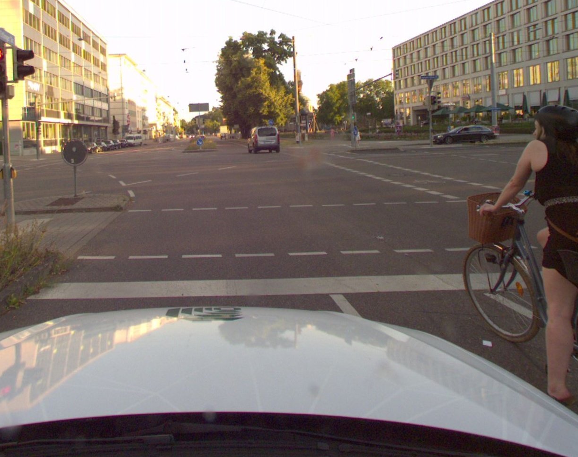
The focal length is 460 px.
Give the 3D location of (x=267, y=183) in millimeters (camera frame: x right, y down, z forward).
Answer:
(-741, -1325, 14310)

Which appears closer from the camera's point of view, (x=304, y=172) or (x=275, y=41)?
(x=304, y=172)

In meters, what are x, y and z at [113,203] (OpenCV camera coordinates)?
(-3.81, -0.45, 9.55)

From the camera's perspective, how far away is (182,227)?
797cm

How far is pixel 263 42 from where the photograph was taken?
2499 inches

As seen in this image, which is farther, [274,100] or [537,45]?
[537,45]

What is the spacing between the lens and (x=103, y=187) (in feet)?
45.5

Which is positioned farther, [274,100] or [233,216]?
[274,100]

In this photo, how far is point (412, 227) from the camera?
8.21 metres

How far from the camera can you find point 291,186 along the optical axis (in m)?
13.7

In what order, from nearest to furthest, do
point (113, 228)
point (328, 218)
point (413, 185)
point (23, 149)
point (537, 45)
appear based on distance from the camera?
point (113, 228) < point (328, 218) < point (413, 185) < point (23, 149) < point (537, 45)

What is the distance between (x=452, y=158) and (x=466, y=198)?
18.7 m

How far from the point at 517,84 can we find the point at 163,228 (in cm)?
8909

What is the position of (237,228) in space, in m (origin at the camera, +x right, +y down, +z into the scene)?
(-0.89, 0.02, 7.73)

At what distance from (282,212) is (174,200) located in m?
3.00

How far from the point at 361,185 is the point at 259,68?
47.4 meters

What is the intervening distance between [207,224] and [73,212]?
330 cm

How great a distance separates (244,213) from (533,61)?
84.0 m

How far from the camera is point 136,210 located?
9.56m

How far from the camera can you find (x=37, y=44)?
5071cm

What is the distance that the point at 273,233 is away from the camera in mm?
7494

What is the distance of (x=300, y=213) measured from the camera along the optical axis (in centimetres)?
932

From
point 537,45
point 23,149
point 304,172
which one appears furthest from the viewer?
point 537,45
